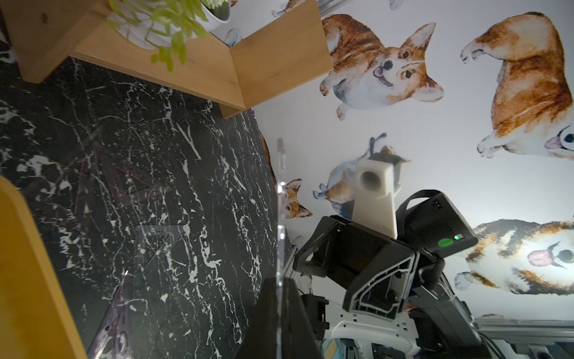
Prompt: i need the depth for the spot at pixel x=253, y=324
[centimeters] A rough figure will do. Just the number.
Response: 7

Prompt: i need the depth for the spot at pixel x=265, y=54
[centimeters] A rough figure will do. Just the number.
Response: 48

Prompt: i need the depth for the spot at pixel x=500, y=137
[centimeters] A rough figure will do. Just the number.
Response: 56

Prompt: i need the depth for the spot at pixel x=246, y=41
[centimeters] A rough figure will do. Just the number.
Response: 49

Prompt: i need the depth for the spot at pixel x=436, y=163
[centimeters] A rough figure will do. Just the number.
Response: 62

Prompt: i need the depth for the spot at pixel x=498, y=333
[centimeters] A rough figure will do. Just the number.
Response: 60

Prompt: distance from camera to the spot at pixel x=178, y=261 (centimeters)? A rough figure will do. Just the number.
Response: 33

